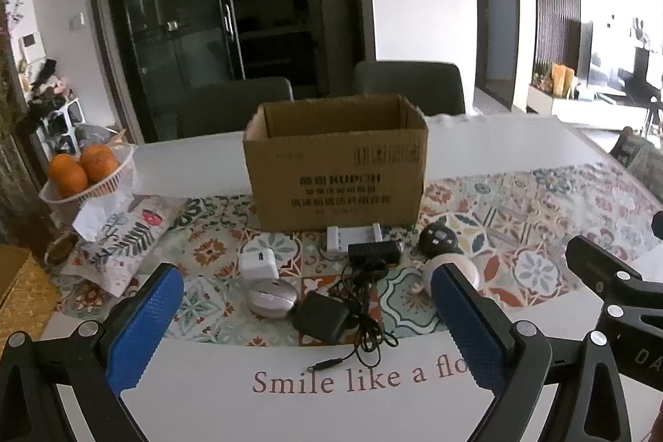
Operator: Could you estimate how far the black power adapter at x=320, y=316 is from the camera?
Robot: 28.7 centimetres
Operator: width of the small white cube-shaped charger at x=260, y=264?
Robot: 4.6 centimetres
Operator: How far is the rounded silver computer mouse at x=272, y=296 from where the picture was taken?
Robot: 31.4 centimetres
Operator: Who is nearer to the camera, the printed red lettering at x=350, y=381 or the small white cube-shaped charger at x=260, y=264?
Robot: the printed red lettering
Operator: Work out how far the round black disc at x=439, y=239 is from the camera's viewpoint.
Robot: 35.7 centimetres
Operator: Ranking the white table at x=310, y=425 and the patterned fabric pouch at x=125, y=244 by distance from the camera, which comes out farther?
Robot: the patterned fabric pouch
